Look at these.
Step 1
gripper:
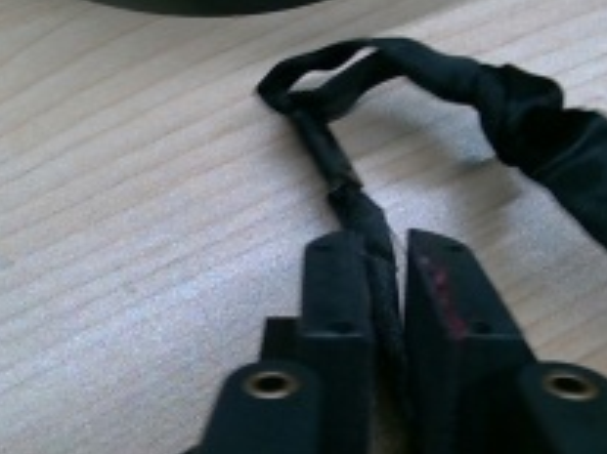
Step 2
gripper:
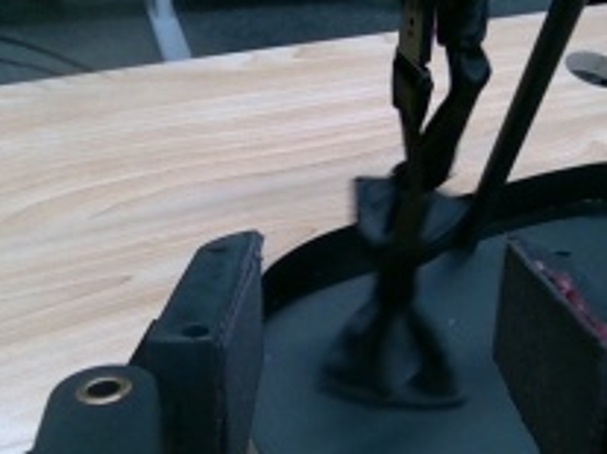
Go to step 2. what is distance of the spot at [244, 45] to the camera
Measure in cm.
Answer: approx. 159.1 cm
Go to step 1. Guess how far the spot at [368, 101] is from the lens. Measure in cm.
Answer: approx. 13.4 cm
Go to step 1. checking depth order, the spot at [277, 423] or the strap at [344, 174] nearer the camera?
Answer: the spot at [277, 423]
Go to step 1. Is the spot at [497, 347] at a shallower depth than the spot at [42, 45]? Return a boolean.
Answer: true
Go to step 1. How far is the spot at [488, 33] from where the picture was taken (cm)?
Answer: approx. 14.2 cm
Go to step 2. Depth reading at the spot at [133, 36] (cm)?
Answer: approx. 156.0 cm
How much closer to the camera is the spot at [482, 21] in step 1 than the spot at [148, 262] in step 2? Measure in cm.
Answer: 17.2 cm
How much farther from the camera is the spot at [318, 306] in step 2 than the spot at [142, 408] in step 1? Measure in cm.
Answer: 19.6 cm
